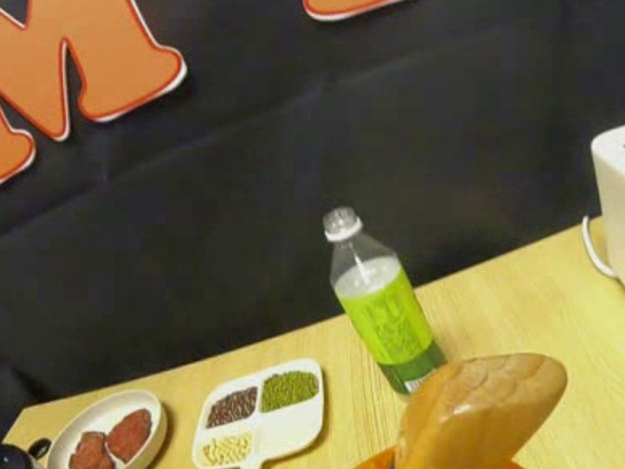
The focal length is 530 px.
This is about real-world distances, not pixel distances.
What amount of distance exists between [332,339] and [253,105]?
34.3cm

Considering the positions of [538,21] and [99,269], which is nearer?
[538,21]

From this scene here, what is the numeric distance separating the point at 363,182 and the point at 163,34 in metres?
0.33

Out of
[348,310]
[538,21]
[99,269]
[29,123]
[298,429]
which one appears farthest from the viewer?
[99,269]

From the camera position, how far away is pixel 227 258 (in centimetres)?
69.4

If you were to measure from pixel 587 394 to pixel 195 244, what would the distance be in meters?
0.52

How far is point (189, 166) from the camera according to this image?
0.64 meters

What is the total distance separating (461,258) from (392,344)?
0.30 metres

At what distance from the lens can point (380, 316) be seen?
1.393 feet

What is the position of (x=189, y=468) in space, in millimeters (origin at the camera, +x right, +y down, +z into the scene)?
(-149, 288, 508)

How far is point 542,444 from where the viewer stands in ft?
1.11

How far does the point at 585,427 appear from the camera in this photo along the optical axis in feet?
1.08

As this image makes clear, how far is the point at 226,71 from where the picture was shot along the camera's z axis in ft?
1.95

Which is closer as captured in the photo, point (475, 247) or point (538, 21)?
point (538, 21)

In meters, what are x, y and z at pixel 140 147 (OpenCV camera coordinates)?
(-0.225, -0.123, 0.631)

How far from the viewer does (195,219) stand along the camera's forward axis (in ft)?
2.20

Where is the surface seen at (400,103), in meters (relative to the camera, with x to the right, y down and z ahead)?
(0.103, -0.181, 0.604)

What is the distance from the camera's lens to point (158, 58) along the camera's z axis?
1.908ft

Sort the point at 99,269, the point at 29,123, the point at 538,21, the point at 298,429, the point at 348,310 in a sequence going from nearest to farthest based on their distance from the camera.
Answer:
the point at 348,310, the point at 298,429, the point at 538,21, the point at 29,123, the point at 99,269

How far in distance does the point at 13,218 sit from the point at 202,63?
0.39 metres

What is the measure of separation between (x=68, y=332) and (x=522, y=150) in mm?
755

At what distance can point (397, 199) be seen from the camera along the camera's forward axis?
65.6cm

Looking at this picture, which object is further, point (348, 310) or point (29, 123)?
point (29, 123)
